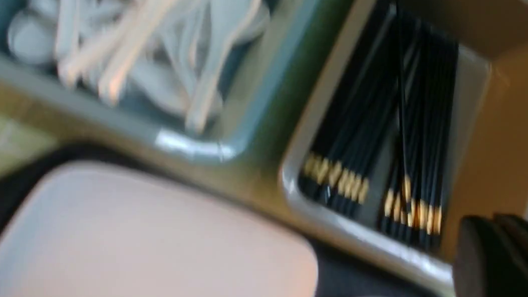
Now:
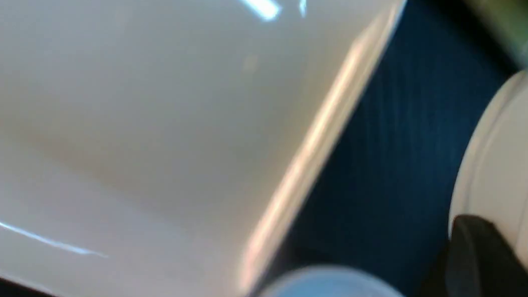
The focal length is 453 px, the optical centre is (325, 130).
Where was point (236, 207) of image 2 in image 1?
out of view
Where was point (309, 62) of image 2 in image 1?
out of view
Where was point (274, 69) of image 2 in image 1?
out of view
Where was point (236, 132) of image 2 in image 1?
out of view
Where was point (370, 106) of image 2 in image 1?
out of view
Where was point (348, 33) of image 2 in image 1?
out of view
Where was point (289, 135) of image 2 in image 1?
out of view
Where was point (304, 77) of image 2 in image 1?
out of view
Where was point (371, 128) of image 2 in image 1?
out of view
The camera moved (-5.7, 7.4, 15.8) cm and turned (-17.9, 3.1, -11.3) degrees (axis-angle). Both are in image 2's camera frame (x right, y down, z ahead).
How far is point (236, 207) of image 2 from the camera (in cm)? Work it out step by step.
Same point in image 1: out of view, so can't triangulate
Estimated depth ≈ 22.8 cm
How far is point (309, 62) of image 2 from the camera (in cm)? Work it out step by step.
Same point in image 1: out of view, so can't triangulate
Estimated depth ≈ 22.9 cm
